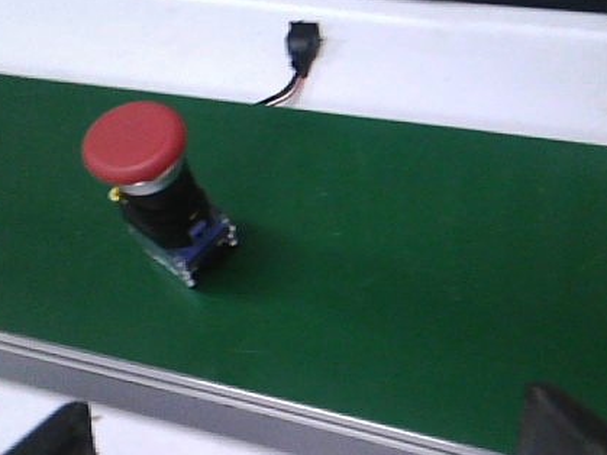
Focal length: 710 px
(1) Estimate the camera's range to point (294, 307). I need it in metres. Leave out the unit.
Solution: 0.290
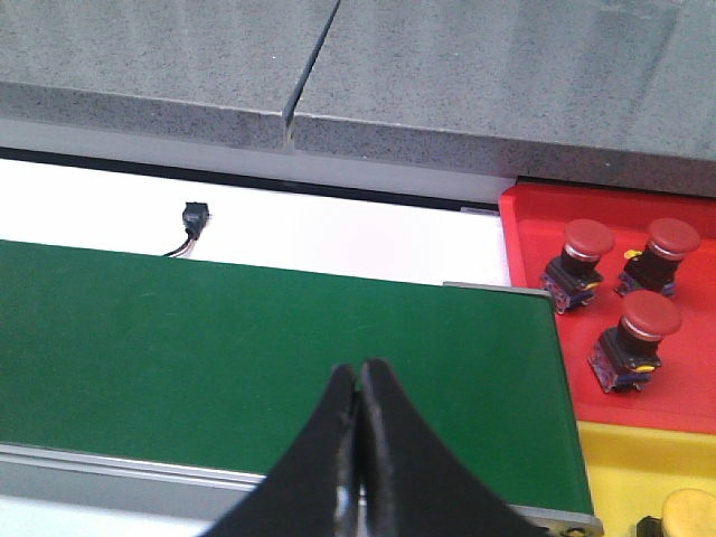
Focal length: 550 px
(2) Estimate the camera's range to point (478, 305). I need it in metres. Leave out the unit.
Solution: 0.378
